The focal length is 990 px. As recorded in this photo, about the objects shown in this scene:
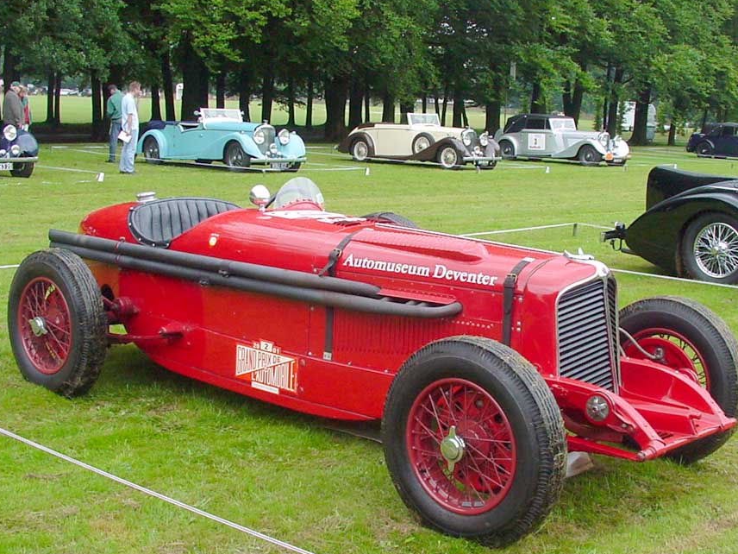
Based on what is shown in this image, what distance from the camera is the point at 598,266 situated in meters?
4.54

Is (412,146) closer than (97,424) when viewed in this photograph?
No

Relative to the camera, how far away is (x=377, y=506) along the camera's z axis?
4240 millimetres

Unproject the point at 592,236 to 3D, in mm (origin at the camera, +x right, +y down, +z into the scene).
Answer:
(2937, -538, 12928)

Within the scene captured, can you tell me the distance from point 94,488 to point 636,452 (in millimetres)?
2323

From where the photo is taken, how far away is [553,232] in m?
12.9

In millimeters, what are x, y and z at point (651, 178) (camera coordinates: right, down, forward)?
(3267, -1142, 11372)

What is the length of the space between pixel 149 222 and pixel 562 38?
37963 millimetres

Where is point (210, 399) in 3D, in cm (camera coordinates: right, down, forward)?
(-90, 70, 568)

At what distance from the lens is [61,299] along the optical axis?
5732 mm

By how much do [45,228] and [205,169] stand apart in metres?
10.4

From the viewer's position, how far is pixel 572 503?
429cm

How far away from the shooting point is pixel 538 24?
3848 cm

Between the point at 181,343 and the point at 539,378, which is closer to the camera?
the point at 539,378

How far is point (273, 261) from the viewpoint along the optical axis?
523 cm

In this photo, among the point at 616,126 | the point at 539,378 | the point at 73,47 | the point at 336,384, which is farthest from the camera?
the point at 616,126

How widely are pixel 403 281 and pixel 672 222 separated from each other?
6021 mm

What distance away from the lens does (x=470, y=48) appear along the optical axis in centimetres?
3859

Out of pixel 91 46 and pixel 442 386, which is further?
pixel 91 46

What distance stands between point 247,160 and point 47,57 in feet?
21.6

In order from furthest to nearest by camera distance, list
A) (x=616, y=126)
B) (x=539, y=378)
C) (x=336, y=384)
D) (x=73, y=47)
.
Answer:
1. (x=616, y=126)
2. (x=73, y=47)
3. (x=336, y=384)
4. (x=539, y=378)

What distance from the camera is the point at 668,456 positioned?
15.9 ft

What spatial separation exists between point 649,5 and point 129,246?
40.8 meters
